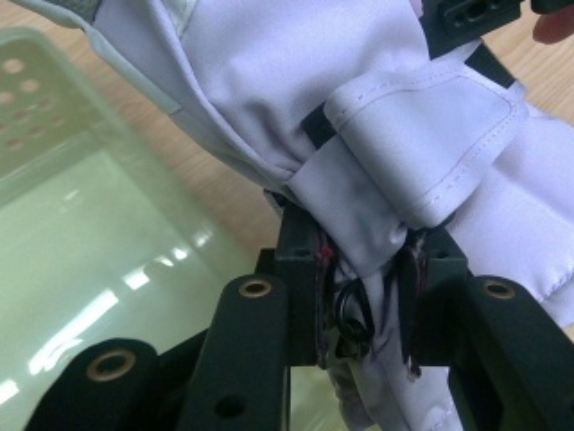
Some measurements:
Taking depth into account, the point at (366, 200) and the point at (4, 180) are 28.5 centimetres apart.
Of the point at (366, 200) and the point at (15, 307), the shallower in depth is the point at (366, 200).
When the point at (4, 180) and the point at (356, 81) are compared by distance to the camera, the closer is the point at (356, 81).
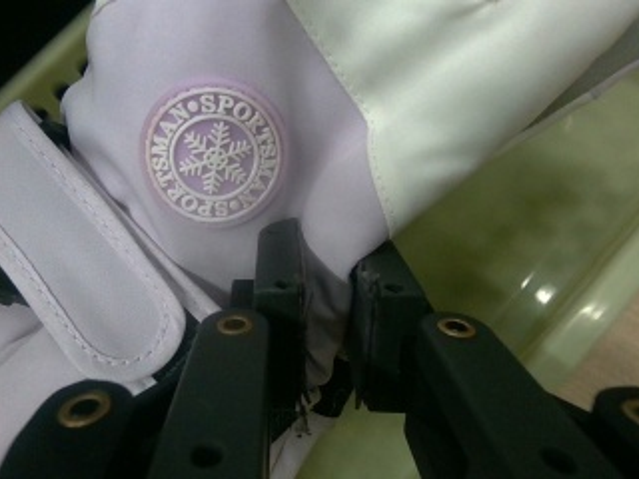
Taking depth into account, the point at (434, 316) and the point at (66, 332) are 6.8 centimetres apart.
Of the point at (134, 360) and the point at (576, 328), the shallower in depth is the point at (134, 360).
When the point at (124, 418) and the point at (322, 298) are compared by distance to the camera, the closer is the point at (124, 418).
